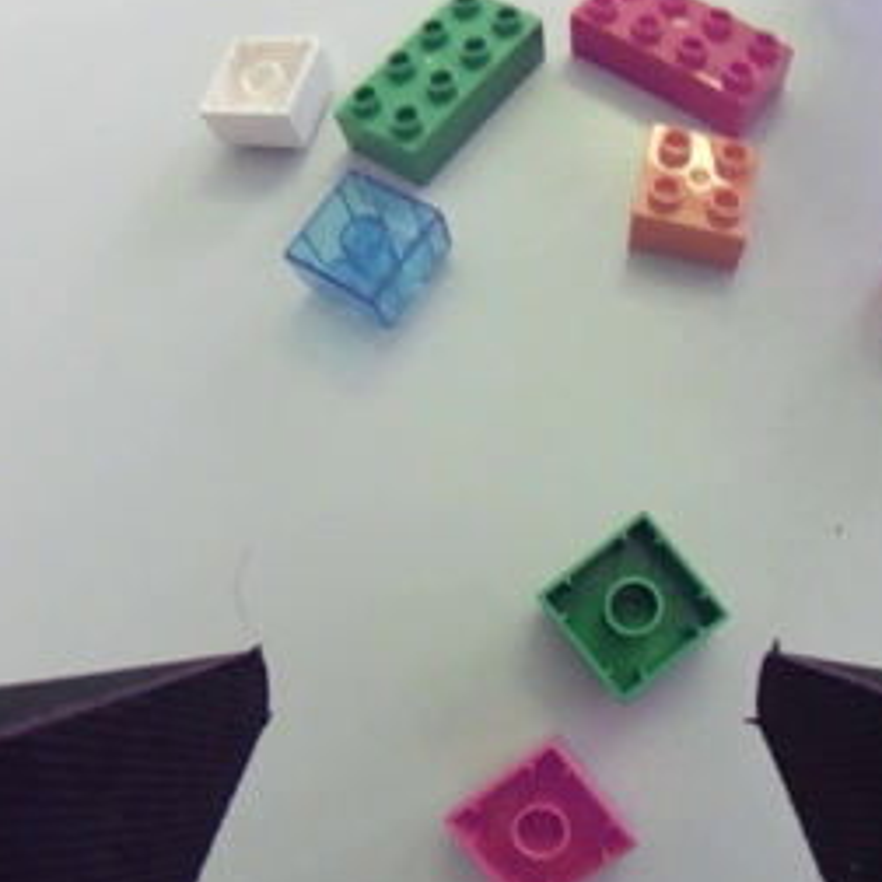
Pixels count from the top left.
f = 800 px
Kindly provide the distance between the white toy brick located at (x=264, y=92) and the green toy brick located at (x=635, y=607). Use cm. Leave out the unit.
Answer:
18.3
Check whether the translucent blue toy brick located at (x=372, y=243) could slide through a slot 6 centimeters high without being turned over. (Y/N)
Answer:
Y.
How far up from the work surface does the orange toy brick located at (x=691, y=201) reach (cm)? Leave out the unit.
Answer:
2.3
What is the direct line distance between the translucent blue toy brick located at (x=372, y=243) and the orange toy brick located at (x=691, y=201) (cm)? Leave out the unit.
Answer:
8.4
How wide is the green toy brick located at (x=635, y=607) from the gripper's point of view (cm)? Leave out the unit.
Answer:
3.1
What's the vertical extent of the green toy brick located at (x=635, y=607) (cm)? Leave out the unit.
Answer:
2.3
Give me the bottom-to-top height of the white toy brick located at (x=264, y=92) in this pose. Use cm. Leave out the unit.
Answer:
2.3
